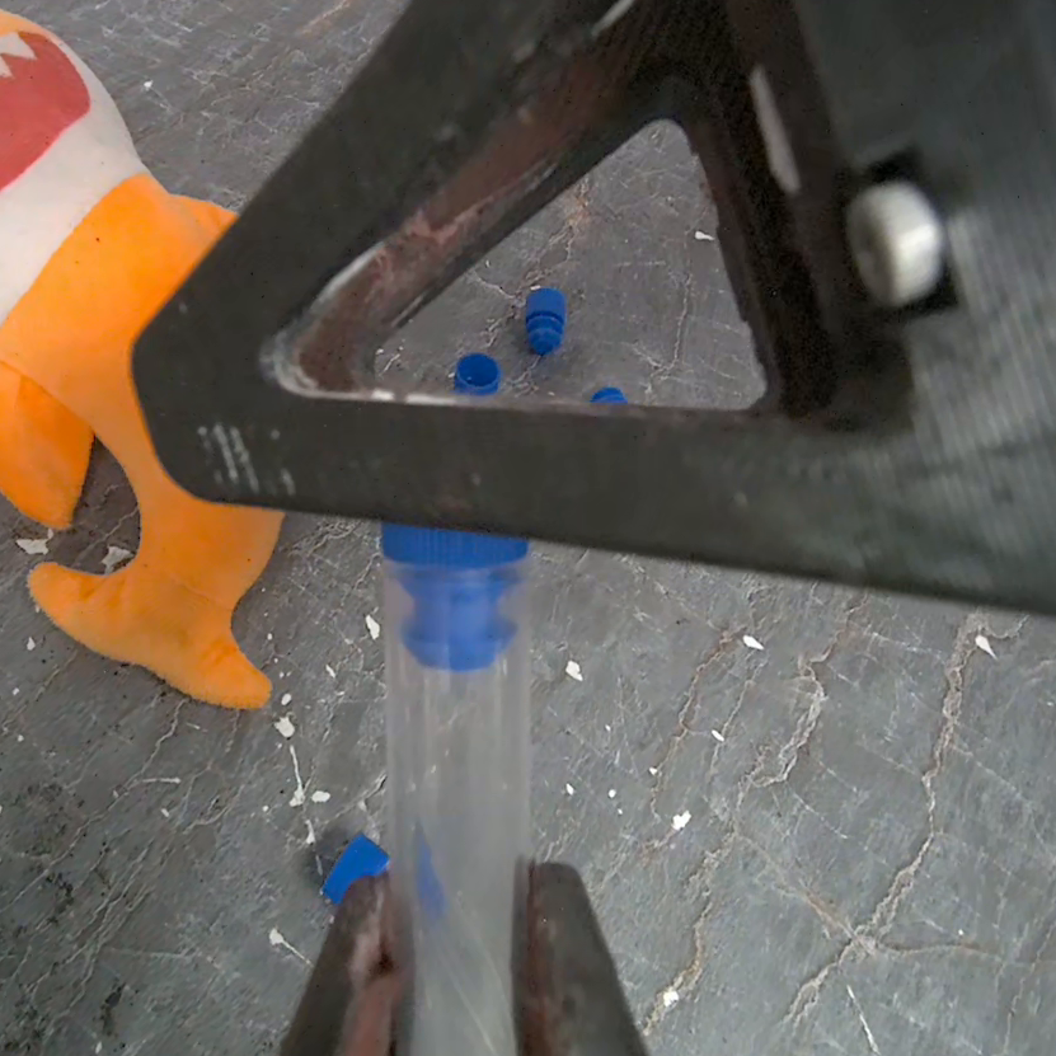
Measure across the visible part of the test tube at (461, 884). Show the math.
Physical span ≈ 1.3 cm
Edge pixels: (395, 885), (522, 884)
Apparent span = sqrt((522 - 395)^2 + (885 - 884)^2) = 127 px
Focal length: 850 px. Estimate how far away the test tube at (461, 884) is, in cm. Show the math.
Depth = focal length * physical span / apparent span = 850 * 1.3 / 127 = 8.7 cm
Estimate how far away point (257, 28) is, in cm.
42.3
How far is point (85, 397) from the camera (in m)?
0.242
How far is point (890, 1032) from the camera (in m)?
0.215
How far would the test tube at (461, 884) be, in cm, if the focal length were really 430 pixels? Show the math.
Depth = focal length * physical span / apparent span = 430 * 1.3 / 127 = 4.4 cm
